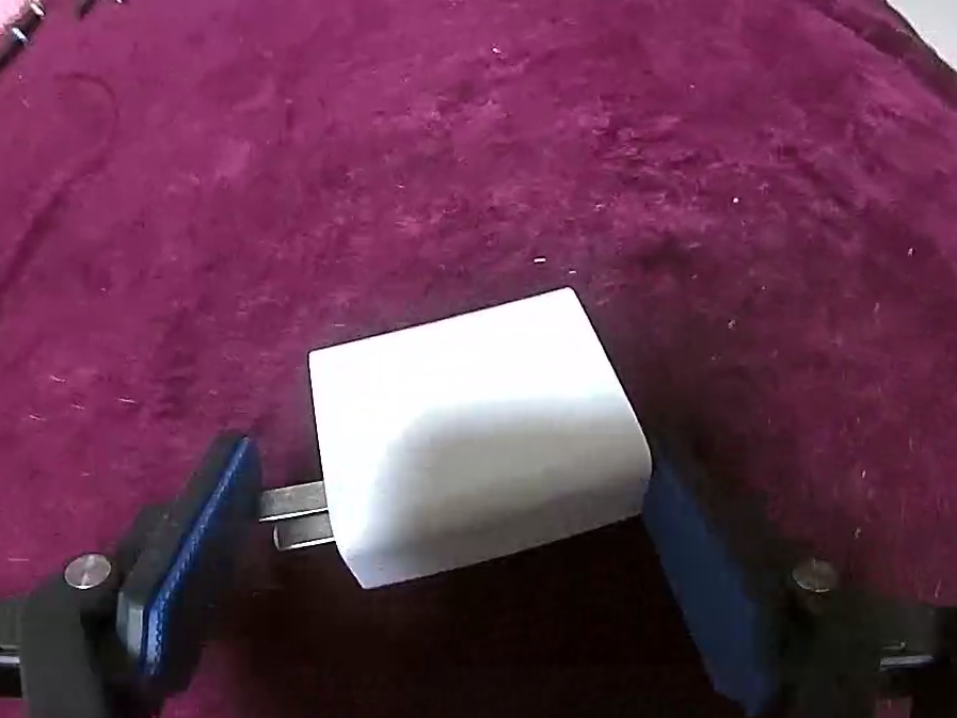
How wide is the white block at (482, 433), so I know how far to open the claw (m)? Roughly is fine. Tell me briefly.
Answer: Something like 0.06 metres.
How far does the white block at (482, 433) lie from the point of view of this shot (m)? Roughly is fine. Tell me briefly.
Answer: Its depth is about 0.11 metres.
